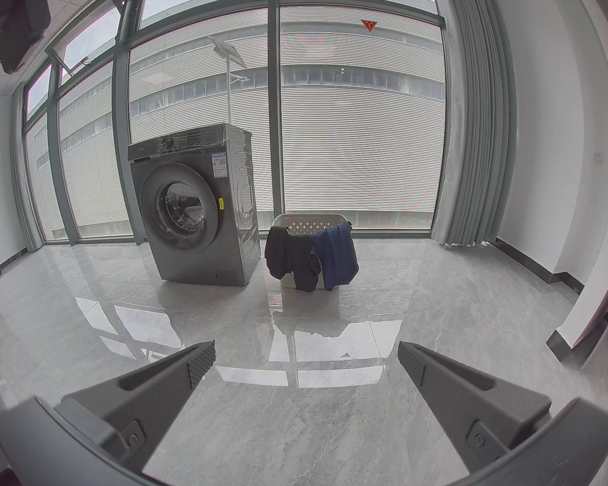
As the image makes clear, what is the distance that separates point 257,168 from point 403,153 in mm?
1238

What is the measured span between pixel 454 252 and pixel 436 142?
0.973 meters

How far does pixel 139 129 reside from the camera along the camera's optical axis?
1.346 m

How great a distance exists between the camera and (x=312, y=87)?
129.3 cm

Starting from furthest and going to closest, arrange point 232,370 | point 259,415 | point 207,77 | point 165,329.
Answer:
1. point 207,77
2. point 165,329
3. point 232,370
4. point 259,415

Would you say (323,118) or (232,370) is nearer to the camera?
(232,370)

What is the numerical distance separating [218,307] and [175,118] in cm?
160.0

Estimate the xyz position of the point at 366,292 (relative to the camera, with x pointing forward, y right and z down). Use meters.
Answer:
(1.023, 0.335, 0.268)

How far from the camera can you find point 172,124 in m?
1.353

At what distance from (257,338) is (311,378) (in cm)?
27.7

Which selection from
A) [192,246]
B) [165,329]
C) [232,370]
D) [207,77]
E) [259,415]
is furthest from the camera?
[207,77]

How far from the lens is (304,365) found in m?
0.644

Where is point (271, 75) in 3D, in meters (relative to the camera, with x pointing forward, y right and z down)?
(1.137, -0.224, -1.196)

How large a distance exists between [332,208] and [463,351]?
4.534 ft

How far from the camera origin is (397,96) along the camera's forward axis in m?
1.303

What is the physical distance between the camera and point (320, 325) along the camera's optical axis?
0.824 meters

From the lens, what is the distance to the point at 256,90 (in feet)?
4.178

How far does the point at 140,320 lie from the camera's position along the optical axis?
0.786 metres

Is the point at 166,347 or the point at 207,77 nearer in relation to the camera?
the point at 166,347

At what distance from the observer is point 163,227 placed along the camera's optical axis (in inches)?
36.41

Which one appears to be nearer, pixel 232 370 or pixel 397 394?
pixel 397 394

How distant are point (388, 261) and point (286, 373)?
1029 mm

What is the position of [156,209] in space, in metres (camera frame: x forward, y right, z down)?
(0.885, -0.774, -0.178)
